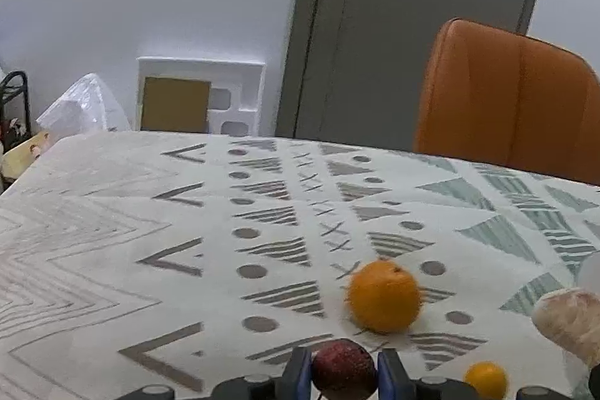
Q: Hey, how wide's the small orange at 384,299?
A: 41 mm
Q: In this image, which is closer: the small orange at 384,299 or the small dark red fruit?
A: the small dark red fruit
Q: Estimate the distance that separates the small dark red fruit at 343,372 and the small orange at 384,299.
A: 128 mm
